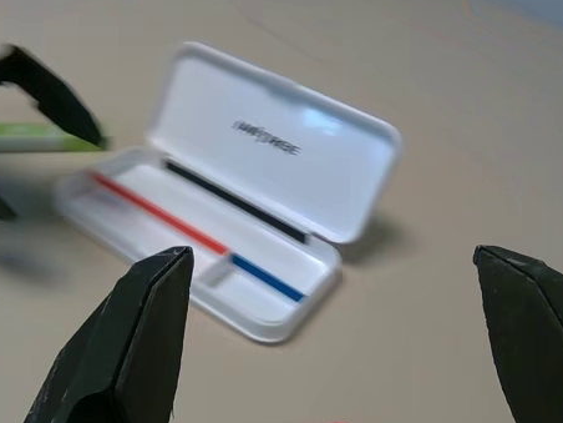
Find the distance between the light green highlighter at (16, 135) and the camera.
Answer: That's 0.391 metres.
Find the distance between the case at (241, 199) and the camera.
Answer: That's 0.362 metres.
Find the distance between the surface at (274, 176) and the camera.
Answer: That's 0.351 metres.
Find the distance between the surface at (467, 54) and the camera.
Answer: That's 0.730 metres.
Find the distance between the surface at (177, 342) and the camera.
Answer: That's 0.104 metres.
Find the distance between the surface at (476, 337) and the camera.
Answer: That's 0.299 metres.
